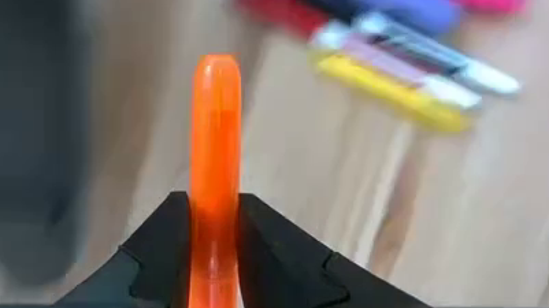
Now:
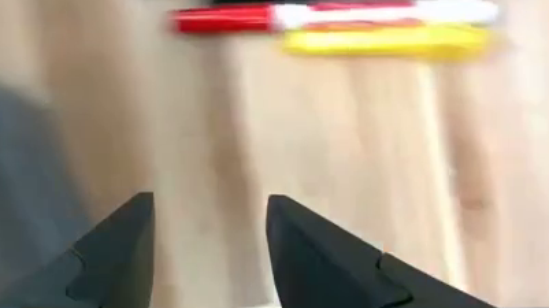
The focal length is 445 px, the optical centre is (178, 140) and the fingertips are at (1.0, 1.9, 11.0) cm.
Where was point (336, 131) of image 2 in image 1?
[317, 143]
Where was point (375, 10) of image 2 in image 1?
[397, 62]
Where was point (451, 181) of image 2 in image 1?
[379, 219]
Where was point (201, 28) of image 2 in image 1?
[256, 10]
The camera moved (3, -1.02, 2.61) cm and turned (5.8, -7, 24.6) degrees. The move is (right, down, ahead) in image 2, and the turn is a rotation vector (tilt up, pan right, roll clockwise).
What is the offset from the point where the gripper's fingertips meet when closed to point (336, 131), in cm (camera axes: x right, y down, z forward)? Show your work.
In image 1: (317, 143)
Lens distortion: small
Corrected for the turn = (317, 143) rotated by (-5.8, 7, -24.6) degrees = (375, 115)
Shift in x = 375 − 336 = 39 px
Pixels from centre = 375 − 178 = 197 px
Depth = (focal length × move right − pixels from centre × move ahead) ÷ shift = (445 × 3 − 197 × 2.61) ÷ 39 = (1335 − 514.17) ÷ 39 = 820.83 ÷ 39 = 21.0 cm
Right of the camera = (x − centre x) × depth ÷ focal length = (336 − 178) × 21.0 ÷ 445 = 7.5 cm
Down from the camera = (y − centre y) × depth ÷ focal length = (131 − 140) × 21.0 ÷ 445 = -0.4 cm
Offset = (right, down, depth) − fingertips = (7.5, -0.4, 21.0) − (1.0, 1.9, 11.0) = (6.5, -2.3, 10.0) cm
Is that point where the fingertips would close? no
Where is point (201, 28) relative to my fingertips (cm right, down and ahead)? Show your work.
In image 1: (256, 10)
Lens distortion: small
Corrected for the turn = (256, 10) rotated by (-5.8, 7, -24.6) degrees = (257, 22)
Shift in x = 257 − 201 = 56 px
Pixels from centre = 257 − 178 = 79 px
Depth = (focal length × move right − pixels from centre × move ahead) ÷ shift = (445 × 3 − 79 × 2.61) ÷ 56 = (1335 − 206.19) ÷ 56 = 1128.81 ÷ 56 = 20.2 cm
Right of the camera = (x − centre x) × depth ÷ focal length = (201 − 178) × 20.2 ÷ 445 = 1.0 cm
Down from the camera = (y − centre y) × depth ÷ focal length = (28 − 140) × 20.2 ÷ 445 = -5.1 cm
Offset = (right, down, depth) − fingertips = (1.0, -5.1, 20.2) − (1.0, 1.9, 11.0) = (0.0, -7.0, 9.2) cm
Is that point where the fingertips would close? no
